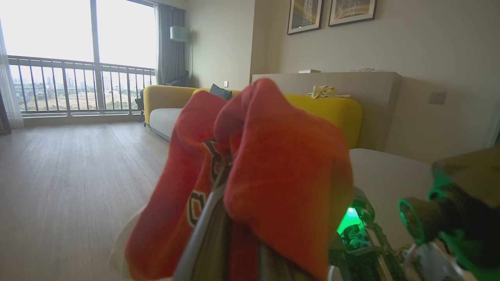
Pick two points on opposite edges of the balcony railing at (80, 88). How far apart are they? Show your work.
True size: about 74.9 cm
Opposite edges: (79, 112), (82, 61)
Size in the image = sqrt((82 - 79)^2 + (112 - 61)^2) = 51 px
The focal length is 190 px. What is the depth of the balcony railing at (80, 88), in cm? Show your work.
Distance = focal length * true size / size in the image = 190 * 74.9 / 51 = 279.0 cm
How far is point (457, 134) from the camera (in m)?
1.213
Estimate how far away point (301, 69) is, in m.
2.040
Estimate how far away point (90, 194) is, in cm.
109.0
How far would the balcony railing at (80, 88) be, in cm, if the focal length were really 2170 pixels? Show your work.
Distance = focal length * true size / size in the image = 2170 * 74.9 / 51 = 3186.9 cm
